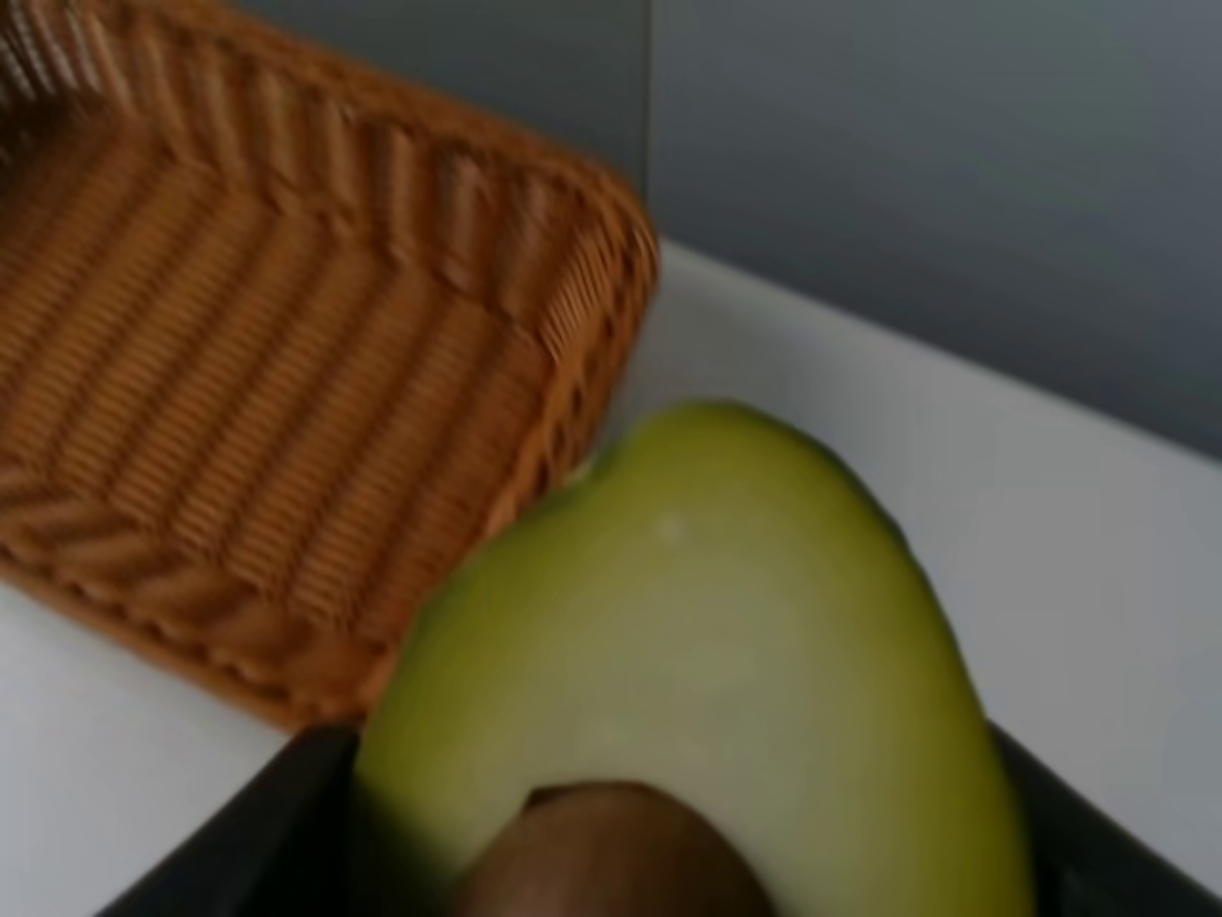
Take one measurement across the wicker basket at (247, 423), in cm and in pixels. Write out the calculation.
Actual span ≈ 20.1 cm
Edges: (120, 639), (361, 67)
Span in the image = √((361 − 120)² + (639 − 67)²) = 621 px
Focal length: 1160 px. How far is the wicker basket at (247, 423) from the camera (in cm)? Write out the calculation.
Depth = focal length × actual span / span in the image = 1160 × 20.1 / 621 = 37.5 cm
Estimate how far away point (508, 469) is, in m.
0.41
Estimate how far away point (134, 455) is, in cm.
41.2
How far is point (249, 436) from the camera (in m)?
0.41
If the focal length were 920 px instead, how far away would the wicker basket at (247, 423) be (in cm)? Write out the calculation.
Depth = focal length × actual span / span in the image = 920 × 20.1 / 621 = 29.8 cm
